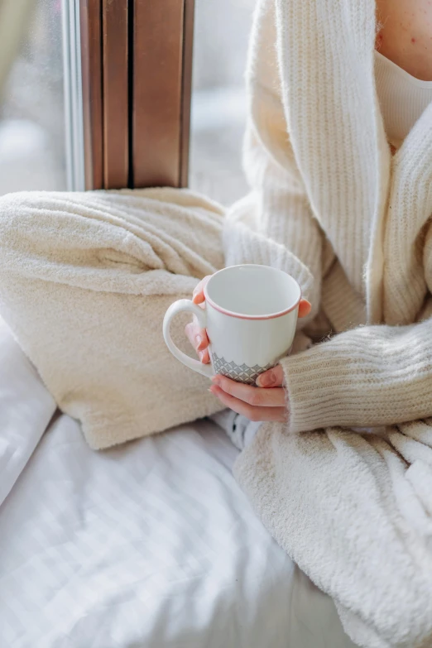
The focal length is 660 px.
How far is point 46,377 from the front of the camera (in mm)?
867

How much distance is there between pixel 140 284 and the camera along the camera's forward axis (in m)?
0.81

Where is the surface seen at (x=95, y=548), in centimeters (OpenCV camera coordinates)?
(-13, 24, 71)

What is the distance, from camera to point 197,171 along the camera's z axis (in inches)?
47.2

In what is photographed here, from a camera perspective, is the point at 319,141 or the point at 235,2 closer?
the point at 319,141

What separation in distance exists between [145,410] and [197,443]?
0.27 feet

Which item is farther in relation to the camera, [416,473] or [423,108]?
[423,108]

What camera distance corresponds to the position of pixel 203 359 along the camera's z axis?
28.7 inches

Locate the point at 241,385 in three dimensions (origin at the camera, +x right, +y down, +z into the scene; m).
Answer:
(0.03, 0.07, 0.70)

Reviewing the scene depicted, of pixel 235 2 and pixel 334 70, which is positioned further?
pixel 235 2

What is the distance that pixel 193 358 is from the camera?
30.8 inches

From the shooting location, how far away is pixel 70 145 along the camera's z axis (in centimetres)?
96

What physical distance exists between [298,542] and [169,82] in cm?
64

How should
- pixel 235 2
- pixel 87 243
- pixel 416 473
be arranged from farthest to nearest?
pixel 235 2, pixel 87 243, pixel 416 473

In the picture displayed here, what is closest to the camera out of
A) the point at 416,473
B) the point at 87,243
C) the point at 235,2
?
the point at 416,473

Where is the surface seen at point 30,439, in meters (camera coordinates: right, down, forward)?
(-0.23, 0.14, 0.80)

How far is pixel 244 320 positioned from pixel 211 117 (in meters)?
0.65

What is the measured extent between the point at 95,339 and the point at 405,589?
1.51ft

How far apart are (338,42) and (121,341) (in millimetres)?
454

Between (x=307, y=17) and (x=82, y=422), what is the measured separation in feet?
1.88

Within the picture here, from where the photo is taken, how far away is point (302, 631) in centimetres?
70

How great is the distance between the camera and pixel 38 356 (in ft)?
2.82

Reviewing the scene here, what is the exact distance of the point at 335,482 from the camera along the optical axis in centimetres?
69
